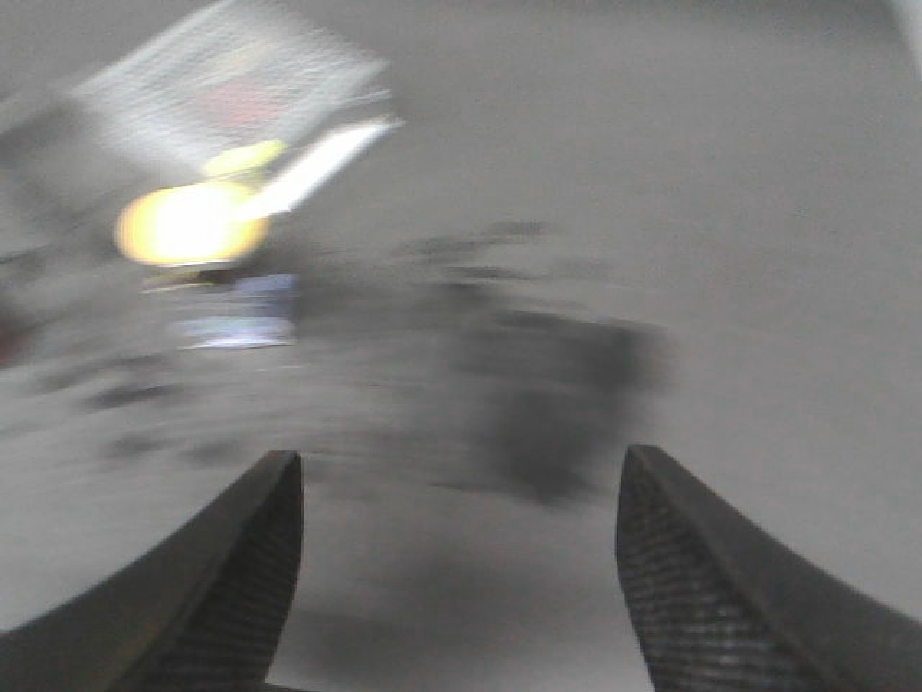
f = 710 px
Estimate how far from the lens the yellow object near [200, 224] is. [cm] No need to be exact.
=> About 28 cm
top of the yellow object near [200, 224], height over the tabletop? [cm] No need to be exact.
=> About 8 cm
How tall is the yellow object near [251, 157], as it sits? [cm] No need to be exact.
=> About 4 cm
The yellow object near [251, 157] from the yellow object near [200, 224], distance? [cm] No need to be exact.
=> About 8 cm
